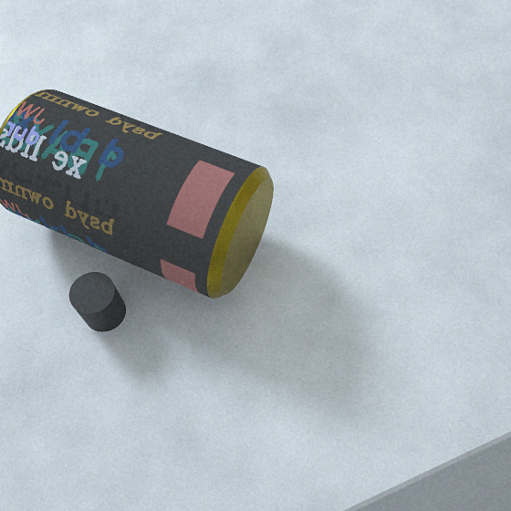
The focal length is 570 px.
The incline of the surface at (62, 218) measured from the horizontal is 73°.
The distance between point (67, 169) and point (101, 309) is 2.5 inches.
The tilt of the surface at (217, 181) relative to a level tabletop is 5°.
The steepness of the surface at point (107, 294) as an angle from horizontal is 0°.
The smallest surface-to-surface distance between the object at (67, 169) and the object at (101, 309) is 0.4 inches.
